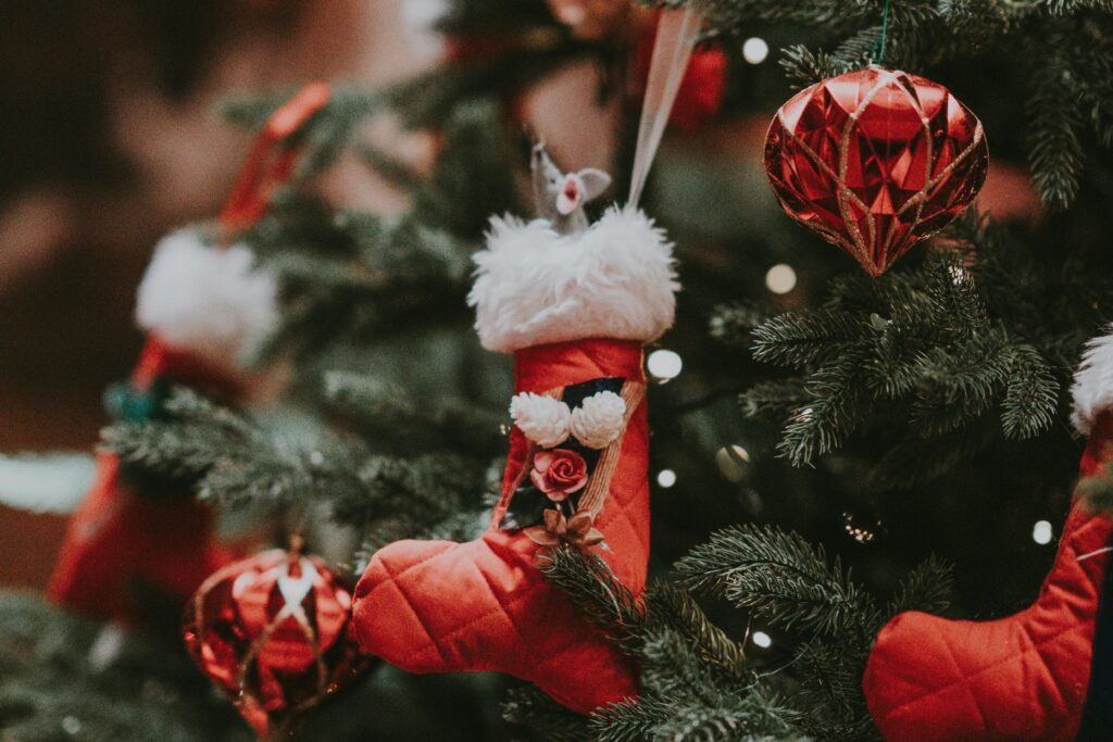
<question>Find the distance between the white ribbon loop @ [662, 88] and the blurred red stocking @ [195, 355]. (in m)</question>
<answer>0.307m</answer>
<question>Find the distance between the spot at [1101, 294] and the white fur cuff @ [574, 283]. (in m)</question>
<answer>0.176m</answer>
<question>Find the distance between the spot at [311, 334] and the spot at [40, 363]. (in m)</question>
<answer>0.366m</answer>
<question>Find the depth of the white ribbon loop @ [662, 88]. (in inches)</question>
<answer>17.3in</answer>
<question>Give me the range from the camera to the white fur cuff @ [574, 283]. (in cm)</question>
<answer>39.7cm</answer>
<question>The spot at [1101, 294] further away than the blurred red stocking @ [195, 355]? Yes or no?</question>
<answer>no</answer>
